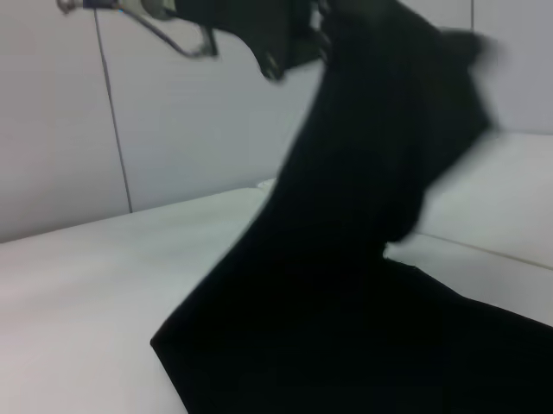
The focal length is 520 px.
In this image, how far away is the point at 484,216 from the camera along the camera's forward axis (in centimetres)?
61.8

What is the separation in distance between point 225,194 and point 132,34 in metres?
0.272

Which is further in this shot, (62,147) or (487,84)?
(487,84)

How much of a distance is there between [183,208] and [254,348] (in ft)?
1.439

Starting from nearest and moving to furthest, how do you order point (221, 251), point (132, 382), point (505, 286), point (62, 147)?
point (132, 382) < point (505, 286) < point (221, 251) < point (62, 147)

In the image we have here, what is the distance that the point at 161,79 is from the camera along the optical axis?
0.775m

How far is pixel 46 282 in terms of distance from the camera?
53.8 cm

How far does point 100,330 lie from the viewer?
42.5cm

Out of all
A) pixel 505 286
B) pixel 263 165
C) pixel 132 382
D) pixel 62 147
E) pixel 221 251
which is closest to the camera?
pixel 132 382

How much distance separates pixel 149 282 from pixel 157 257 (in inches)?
2.80

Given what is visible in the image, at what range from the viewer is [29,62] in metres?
0.674

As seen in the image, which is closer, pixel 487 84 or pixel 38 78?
pixel 38 78

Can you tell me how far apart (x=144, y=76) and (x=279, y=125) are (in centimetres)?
25.0

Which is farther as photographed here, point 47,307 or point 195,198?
point 195,198

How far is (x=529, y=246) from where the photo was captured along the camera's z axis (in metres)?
0.515

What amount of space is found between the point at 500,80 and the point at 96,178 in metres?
0.793

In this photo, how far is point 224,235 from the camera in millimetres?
637

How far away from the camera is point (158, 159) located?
80.0 cm

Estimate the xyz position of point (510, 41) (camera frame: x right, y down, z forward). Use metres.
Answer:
(0.438, -0.320, 1.014)

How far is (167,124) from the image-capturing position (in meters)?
0.794

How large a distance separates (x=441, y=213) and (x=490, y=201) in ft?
0.251

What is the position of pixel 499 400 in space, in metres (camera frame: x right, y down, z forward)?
(0.122, 0.108, 0.295)

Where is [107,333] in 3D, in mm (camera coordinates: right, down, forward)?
(-139, 100, 419)
